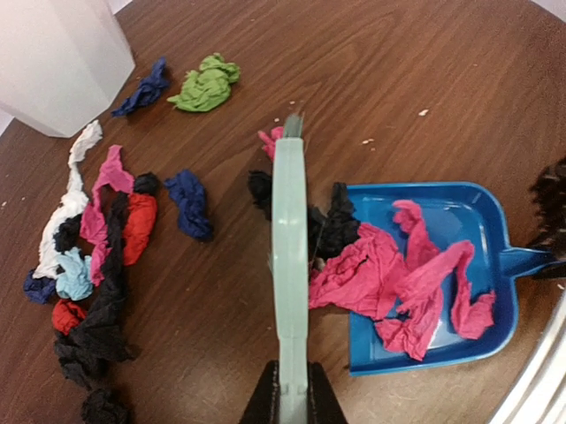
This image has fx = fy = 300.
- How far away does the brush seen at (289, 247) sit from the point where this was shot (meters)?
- It's about 0.082 m away.
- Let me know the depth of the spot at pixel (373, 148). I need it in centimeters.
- It's roughly 21.9 cm from the lens.
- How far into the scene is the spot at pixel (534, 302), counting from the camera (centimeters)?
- Somewhere near 16.5 cm.
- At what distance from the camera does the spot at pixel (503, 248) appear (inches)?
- That's 6.3 in.
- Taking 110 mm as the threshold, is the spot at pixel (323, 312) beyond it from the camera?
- Yep
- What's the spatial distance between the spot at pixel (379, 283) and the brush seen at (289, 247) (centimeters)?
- That's roughly 11.5 cm.
